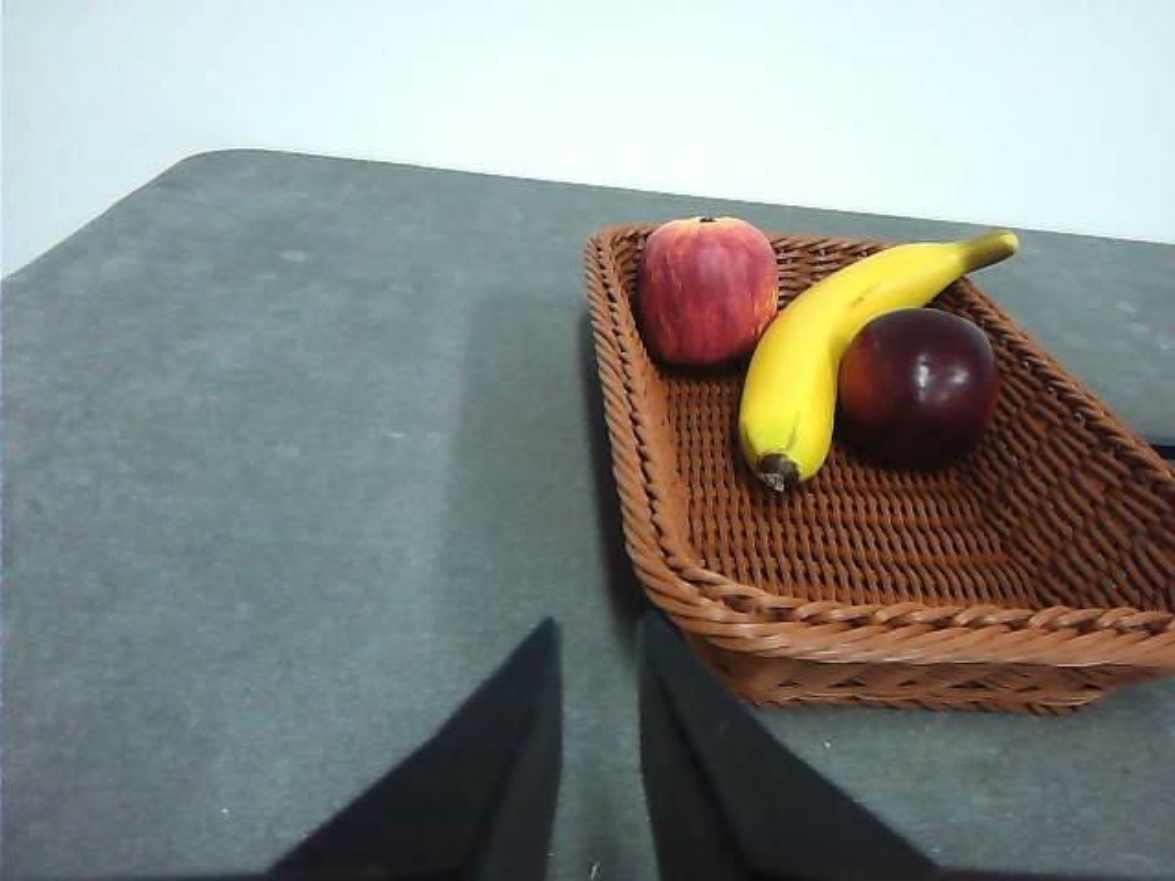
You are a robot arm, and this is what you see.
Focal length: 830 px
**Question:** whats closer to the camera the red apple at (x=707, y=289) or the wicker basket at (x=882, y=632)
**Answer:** the wicker basket

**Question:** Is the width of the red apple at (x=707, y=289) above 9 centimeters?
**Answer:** no

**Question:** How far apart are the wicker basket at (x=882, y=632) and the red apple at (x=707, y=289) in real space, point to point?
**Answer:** roughly 20.8 centimeters

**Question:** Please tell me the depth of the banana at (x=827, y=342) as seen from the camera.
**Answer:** roughly 36.8 centimeters

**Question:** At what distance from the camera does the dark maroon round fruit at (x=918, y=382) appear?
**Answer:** roughly 33.4 centimeters

